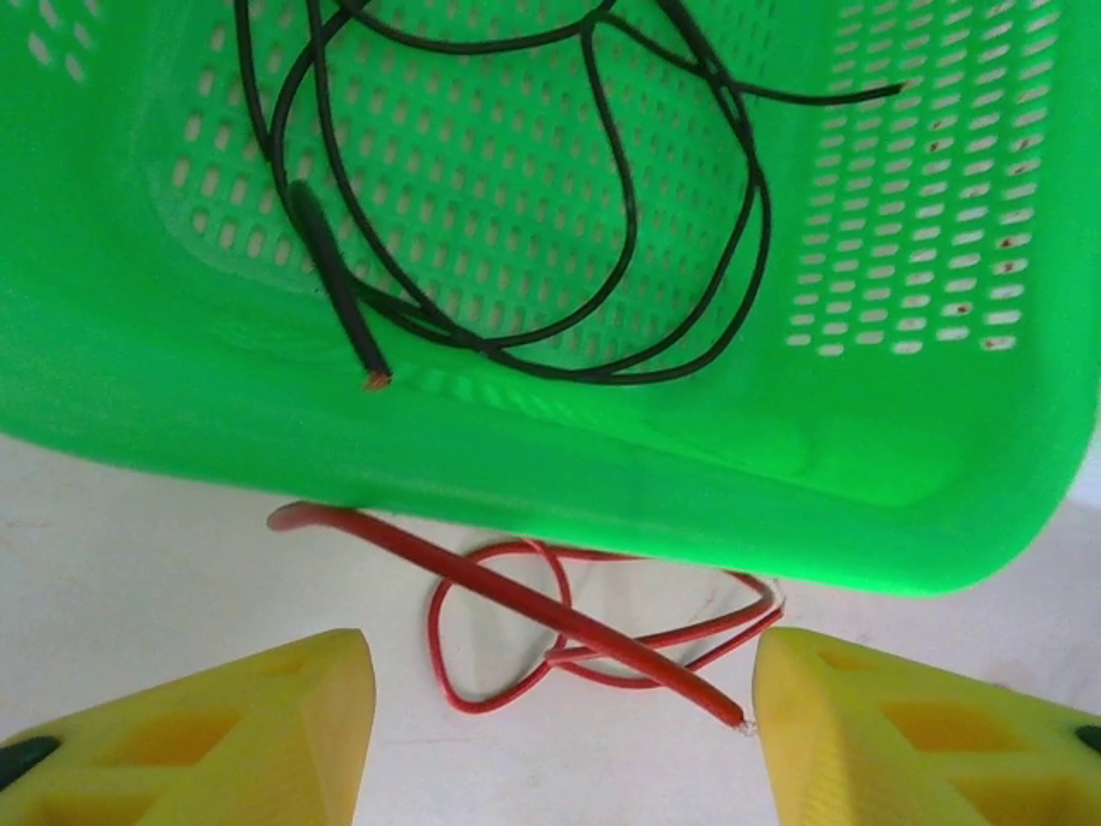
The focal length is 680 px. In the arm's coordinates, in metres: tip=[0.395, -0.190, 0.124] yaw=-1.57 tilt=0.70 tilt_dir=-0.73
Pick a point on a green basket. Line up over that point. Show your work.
Green basket: pixel (885, 437)
Where the gripper would land: (377, 558)
Offset right in the picture ~ 0.122 m
Offset up in the picture ~ 0.031 m
Picture right, in the arm's axes = (cos(yaw), sin(yaw)) = (cos(-1.57), sin(-1.57)) = (0.001, -1.000)
Picture up, in the arm's axes = (-sin(yaw), cos(yaw)) = (1.000, 0.001)
Move = offset right * picture right + offset up * picture up = 0.122 * (0.001, -1.000) + 0.031 * (1.000, 0.001) = (0.031, -0.122) m
Target = tip + move = (0.395, -0.190) + (0.031, -0.122) = (0.426, -0.312) m
Distance to move = sqrt(0.031**2 + (-0.122)**2) = 0.126 m
Already lined up (within 0.02 m)? 0.126 >= 0.02, so no
